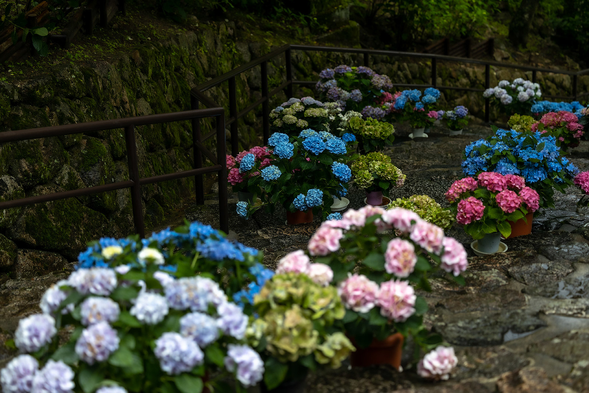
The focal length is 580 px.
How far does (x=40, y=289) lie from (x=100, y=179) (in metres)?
1.09

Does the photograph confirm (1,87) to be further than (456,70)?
No

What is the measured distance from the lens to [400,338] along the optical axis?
2014 millimetres

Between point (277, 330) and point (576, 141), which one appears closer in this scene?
point (277, 330)

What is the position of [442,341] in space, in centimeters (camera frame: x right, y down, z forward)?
(52, 51, 204)

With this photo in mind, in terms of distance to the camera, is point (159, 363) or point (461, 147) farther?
point (461, 147)

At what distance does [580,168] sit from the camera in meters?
5.25

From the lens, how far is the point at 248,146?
6.12m

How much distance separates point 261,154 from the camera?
4078mm

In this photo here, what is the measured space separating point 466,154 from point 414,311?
2.19 m

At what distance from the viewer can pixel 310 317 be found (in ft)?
5.82

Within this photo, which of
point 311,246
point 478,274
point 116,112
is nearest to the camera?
point 311,246

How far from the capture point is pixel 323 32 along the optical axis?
812 centimetres

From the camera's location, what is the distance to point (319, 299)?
1779 mm

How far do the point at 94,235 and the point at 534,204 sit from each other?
2637mm

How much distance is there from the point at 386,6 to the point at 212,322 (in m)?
8.89

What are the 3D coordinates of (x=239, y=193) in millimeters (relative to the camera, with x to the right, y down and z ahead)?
(-397, -23, 4242)

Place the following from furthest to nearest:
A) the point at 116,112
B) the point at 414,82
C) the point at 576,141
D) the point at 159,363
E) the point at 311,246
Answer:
the point at 414,82
the point at 576,141
the point at 116,112
the point at 311,246
the point at 159,363

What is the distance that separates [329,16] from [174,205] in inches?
188

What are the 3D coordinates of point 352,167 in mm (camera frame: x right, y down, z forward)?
(425, -215, 4309)

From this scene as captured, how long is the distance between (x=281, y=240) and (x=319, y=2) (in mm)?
5399

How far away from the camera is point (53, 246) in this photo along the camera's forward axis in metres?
3.39

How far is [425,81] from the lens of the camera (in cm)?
939
